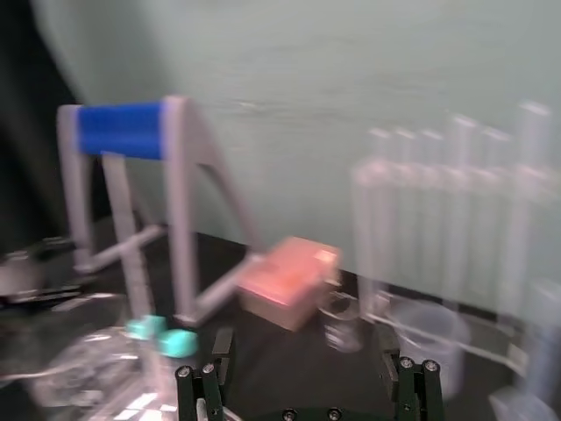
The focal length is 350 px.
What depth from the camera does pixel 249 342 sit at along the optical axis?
409 mm

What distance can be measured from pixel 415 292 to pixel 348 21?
472 millimetres

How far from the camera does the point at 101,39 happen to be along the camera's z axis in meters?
1.073

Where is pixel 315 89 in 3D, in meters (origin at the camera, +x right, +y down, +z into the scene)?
(0.063, -0.258, 0.699)

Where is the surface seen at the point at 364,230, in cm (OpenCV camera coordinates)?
(8.3, 1.5, 35.9)

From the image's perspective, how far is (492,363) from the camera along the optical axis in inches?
13.12

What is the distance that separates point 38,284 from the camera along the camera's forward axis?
41.0cm

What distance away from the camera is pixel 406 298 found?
425 millimetres

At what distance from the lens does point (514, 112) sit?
1.682 ft

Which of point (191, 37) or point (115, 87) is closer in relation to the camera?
point (191, 37)

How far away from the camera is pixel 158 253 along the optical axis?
0.642 meters

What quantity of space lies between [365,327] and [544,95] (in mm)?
414

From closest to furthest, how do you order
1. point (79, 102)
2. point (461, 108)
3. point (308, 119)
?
point (461, 108) → point (308, 119) → point (79, 102)

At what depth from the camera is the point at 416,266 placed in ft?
2.358

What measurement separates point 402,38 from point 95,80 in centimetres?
109.1

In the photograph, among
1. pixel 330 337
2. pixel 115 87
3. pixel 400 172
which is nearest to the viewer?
pixel 400 172

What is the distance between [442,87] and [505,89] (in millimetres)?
90

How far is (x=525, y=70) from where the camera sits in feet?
1.588

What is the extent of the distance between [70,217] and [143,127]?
0.696 metres

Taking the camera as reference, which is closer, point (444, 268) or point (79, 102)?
point (444, 268)

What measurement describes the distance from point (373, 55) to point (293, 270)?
0.414 meters

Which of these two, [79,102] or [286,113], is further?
[79,102]

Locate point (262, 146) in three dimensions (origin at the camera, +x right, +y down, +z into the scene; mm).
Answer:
(-53, -172, 858)
